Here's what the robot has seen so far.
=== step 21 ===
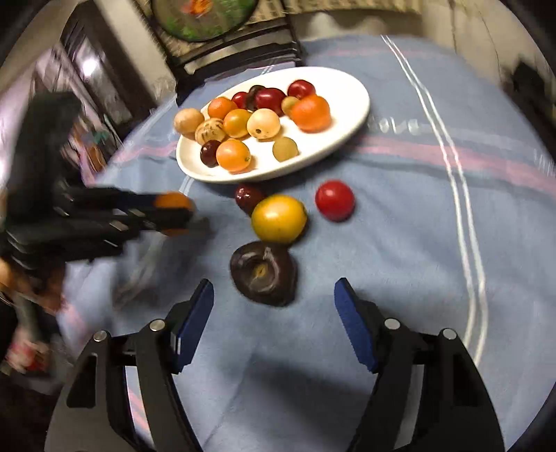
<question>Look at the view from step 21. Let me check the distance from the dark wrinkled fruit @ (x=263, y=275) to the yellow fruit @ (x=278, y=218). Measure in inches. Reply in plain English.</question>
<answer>Best guess: 1.6 inches.</answer>
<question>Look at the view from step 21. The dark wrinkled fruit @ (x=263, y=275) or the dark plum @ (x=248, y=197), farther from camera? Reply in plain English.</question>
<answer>The dark plum, it's more distant.</answer>
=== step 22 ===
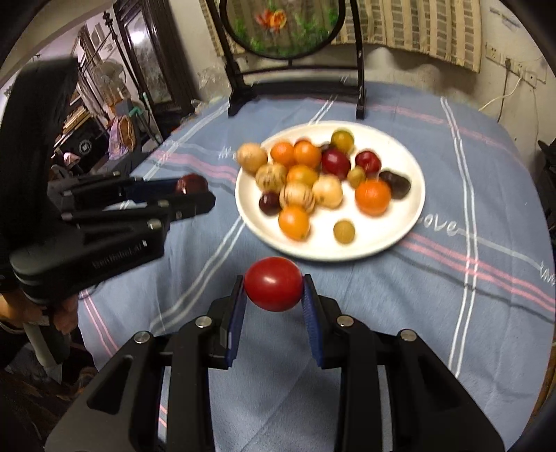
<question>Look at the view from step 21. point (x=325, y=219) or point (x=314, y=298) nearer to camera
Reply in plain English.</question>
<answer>Point (x=314, y=298) sits closer.</answer>
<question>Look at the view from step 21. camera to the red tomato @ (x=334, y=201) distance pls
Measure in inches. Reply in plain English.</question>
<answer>Maybe 5.9 inches.</answer>
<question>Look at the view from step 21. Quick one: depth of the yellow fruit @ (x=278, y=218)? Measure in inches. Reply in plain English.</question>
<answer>Estimated at 5.8 inches.</answer>
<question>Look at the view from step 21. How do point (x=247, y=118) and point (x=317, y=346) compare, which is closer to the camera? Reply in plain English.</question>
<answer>Should be point (x=317, y=346).</answer>
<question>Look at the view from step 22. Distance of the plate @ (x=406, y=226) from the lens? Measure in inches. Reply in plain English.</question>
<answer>Roughly 7.6 inches from the viewpoint.</answer>
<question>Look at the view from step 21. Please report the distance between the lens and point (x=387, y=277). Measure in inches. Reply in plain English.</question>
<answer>It's roughly 5.1 inches from the lens.</answer>
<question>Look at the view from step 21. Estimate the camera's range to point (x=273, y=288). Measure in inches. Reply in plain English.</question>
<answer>About 5.2 inches from the camera.</answer>
